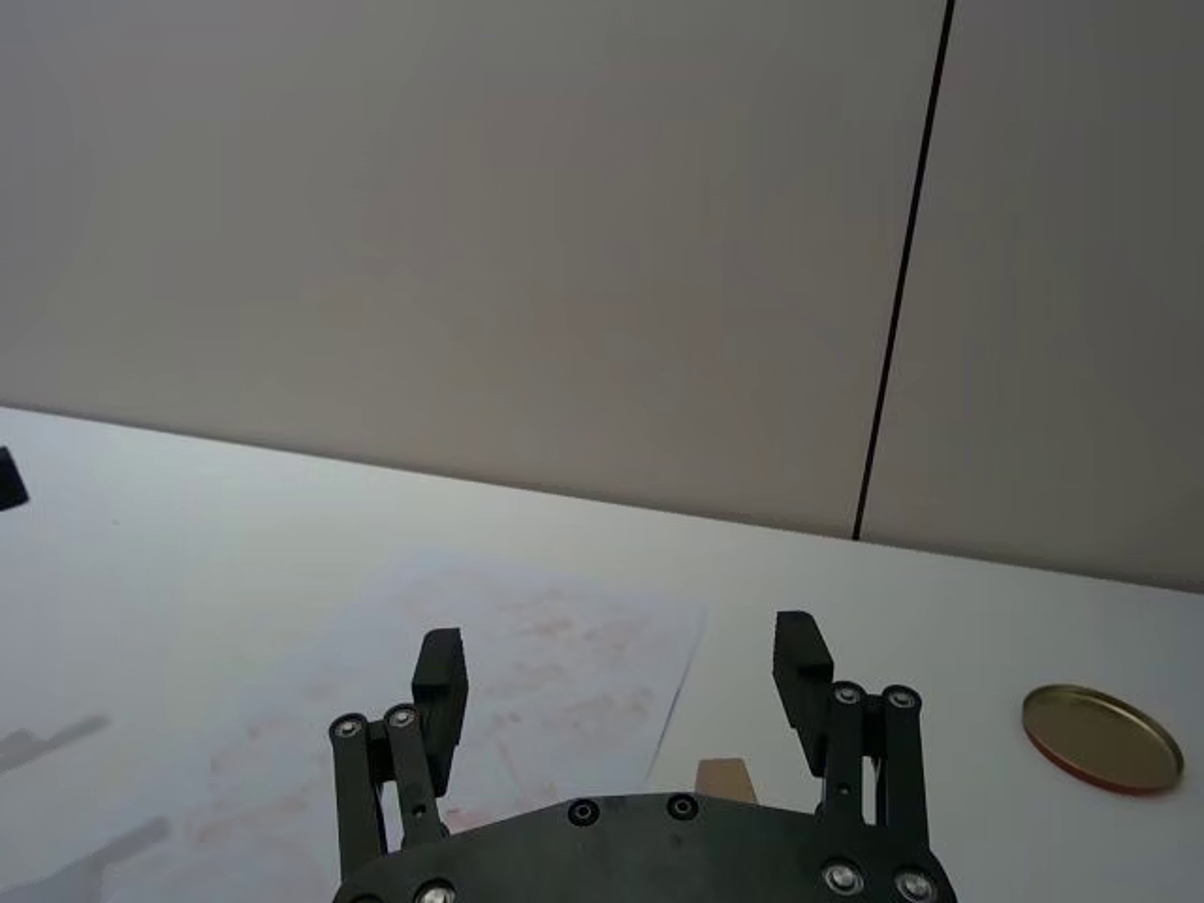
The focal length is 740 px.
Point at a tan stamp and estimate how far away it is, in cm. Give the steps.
Pixel: (727, 776)
Edge pixels: (696, 772), (750, 782)
Size in the image = √((750 - 696)² + (782 - 772)²) = 55 px
Actual size ≈ 2.1 cm
Depth = focal length × actual size / size in the image = 740 × 2.1 / 55 = 28.3 cm
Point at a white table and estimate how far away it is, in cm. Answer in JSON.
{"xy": [172, 527], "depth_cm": 52.1}
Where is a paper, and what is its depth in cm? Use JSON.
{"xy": [544, 621], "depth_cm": 43.7}
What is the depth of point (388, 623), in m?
0.431
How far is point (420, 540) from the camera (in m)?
0.511
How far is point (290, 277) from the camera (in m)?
0.568
